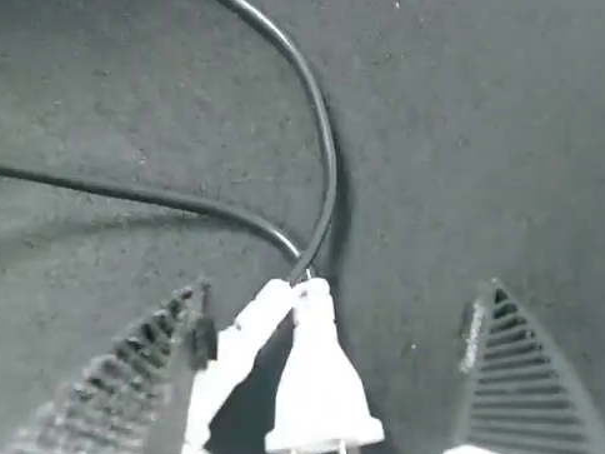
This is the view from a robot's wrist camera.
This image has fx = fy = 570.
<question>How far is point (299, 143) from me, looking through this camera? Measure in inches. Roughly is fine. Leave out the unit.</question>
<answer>6</answer>
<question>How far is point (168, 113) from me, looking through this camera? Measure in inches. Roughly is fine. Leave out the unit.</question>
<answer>6</answer>
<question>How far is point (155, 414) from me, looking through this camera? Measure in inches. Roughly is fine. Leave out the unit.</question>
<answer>3</answer>
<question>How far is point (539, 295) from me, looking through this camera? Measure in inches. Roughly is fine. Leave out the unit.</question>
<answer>6</answer>
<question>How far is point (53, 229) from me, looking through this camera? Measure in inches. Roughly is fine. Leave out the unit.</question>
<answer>6</answer>
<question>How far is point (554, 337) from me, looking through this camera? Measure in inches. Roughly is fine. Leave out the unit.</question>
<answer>5</answer>
